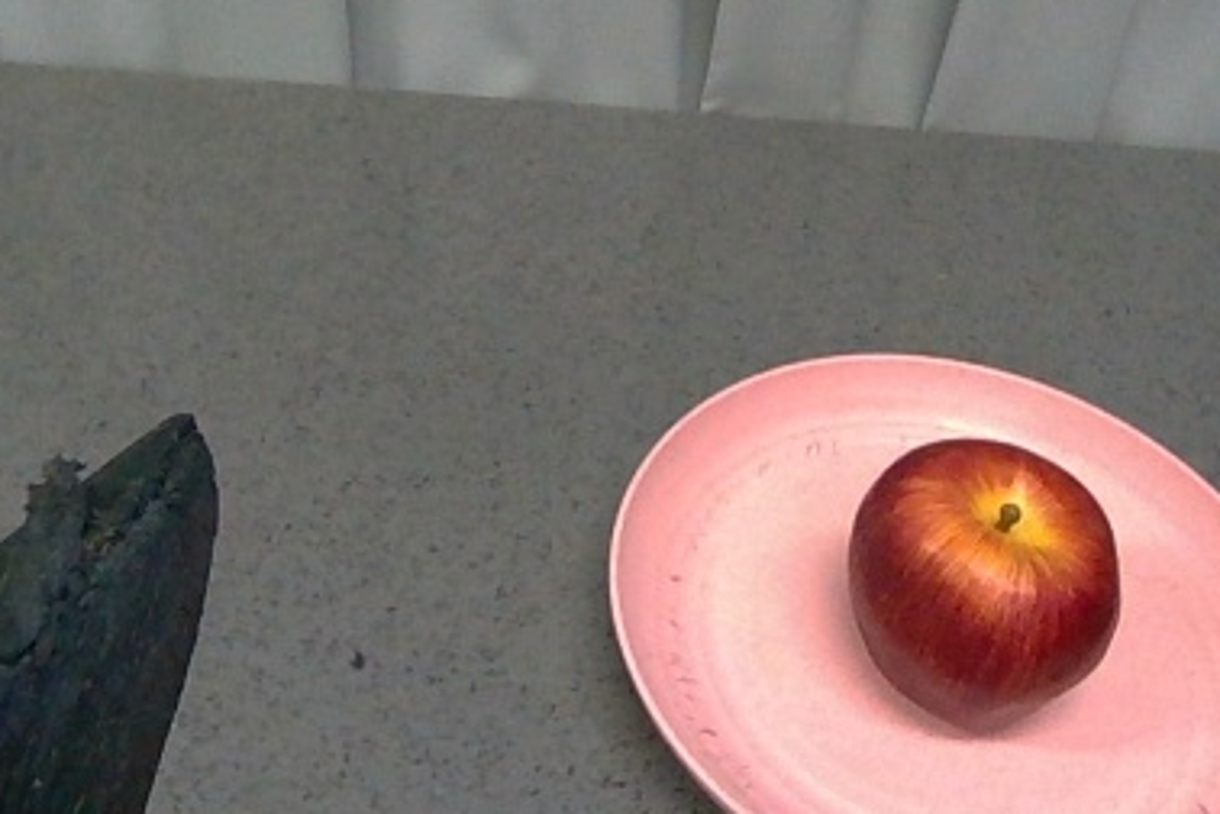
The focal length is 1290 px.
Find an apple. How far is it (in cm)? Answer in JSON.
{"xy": [979, 550], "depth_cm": 36.9}
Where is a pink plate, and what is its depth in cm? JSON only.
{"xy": [1150, 793], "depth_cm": 38.2}
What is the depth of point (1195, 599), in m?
0.44
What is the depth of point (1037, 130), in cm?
72.8
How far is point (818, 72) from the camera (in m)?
0.72
